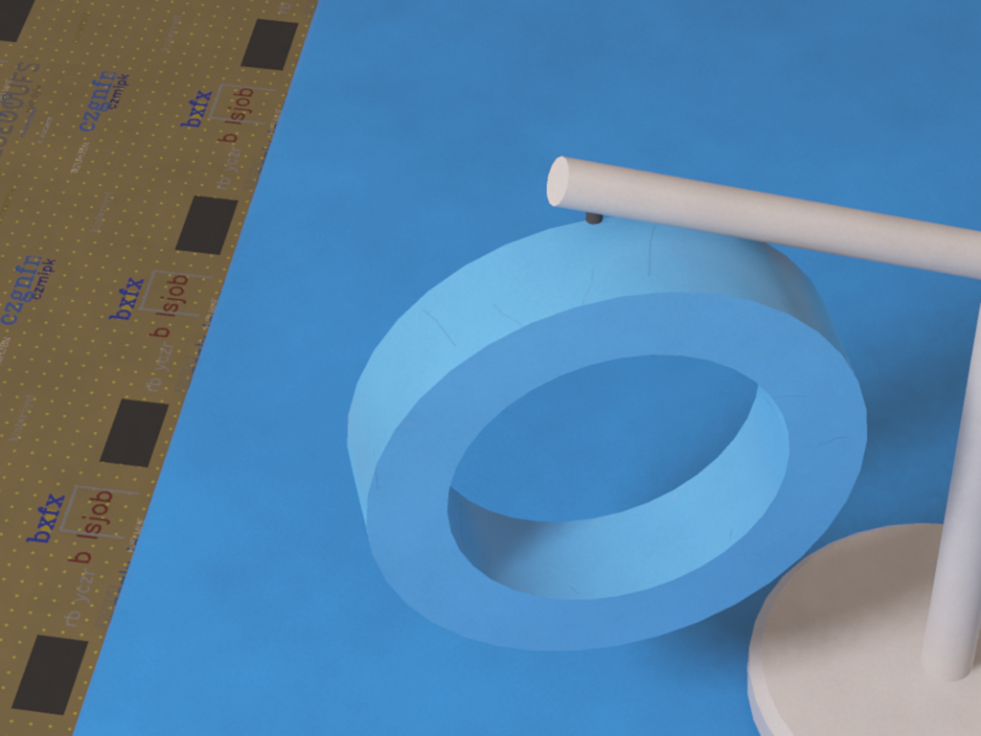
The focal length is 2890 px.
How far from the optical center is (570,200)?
0.59 meters

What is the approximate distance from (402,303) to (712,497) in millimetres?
210

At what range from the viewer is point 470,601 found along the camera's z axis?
2.107 feet

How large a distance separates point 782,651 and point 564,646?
96 millimetres

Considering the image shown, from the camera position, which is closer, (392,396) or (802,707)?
(392,396)

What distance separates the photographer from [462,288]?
1.970ft

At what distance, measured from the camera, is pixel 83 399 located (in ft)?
6.83

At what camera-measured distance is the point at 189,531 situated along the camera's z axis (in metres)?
0.78

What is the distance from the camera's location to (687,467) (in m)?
0.80

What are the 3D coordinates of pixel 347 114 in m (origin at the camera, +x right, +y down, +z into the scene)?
(-0.045, -0.080, 0.908)

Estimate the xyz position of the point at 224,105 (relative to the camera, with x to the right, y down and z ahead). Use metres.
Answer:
(-0.213, -0.210, 2.314)

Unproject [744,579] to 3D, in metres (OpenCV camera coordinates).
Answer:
(0.058, 0.048, 0.657)

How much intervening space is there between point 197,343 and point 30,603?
0.27 meters

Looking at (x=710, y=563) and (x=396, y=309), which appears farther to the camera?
(x=396, y=309)

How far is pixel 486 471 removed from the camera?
80.0 cm

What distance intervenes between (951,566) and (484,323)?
0.551 ft

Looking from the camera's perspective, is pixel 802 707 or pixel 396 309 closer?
pixel 802 707

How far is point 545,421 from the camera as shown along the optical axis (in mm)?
814

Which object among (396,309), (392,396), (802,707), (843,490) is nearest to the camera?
(392,396)

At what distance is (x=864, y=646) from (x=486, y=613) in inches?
5.28

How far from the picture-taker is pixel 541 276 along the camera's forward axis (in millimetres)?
593

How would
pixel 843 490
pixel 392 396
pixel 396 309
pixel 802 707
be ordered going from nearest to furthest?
pixel 392 396 → pixel 843 490 → pixel 802 707 → pixel 396 309

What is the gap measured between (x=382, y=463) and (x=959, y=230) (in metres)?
0.14
